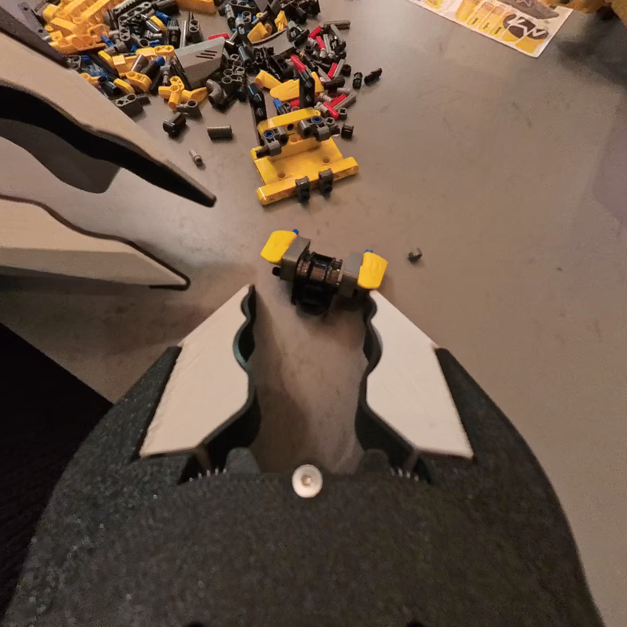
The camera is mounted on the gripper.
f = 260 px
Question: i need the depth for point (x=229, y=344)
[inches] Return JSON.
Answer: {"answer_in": 3.6}

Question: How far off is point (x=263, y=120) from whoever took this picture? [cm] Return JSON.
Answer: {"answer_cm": 16.3}

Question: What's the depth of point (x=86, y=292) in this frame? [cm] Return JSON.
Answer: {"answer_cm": 15.1}

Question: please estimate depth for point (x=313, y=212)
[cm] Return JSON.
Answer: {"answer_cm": 17.2}

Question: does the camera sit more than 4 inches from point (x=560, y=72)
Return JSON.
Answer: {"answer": true}

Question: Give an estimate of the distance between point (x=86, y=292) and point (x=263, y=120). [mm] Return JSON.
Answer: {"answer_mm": 146}

